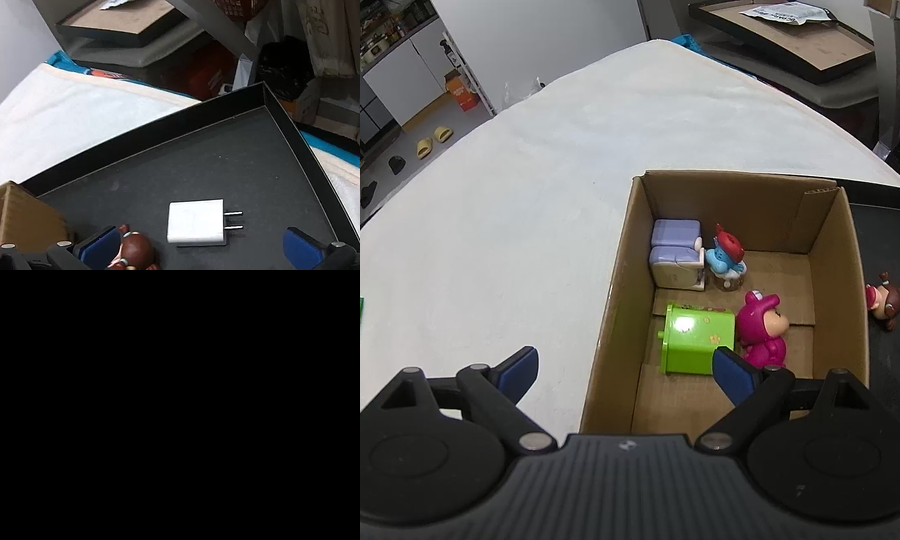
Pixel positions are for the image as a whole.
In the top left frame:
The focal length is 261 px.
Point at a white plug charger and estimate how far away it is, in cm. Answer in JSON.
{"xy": [196, 222], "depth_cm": 19.5}
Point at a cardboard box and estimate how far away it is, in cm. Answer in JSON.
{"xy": [8, 211], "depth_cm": 15.3}
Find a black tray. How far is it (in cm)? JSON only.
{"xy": [228, 159], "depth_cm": 24.0}
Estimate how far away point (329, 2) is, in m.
0.351
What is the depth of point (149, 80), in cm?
45.5
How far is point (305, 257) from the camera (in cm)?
9.8
